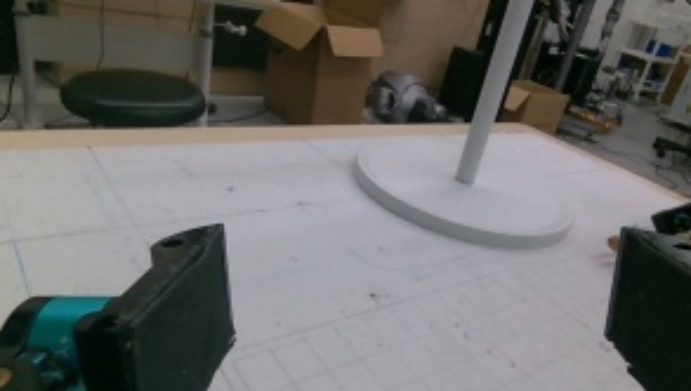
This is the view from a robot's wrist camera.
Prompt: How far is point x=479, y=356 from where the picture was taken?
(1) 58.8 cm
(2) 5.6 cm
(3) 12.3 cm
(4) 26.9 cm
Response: (4) 26.9 cm

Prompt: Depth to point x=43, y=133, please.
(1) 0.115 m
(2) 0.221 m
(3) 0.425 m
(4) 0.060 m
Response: (3) 0.425 m

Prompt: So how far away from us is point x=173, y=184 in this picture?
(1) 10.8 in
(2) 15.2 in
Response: (2) 15.2 in

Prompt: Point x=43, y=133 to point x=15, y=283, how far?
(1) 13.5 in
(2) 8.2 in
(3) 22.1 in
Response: (2) 8.2 in

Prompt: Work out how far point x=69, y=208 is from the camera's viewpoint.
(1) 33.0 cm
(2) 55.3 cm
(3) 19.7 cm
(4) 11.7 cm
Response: (1) 33.0 cm

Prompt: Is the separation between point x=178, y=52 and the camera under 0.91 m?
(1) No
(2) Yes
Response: (1) No

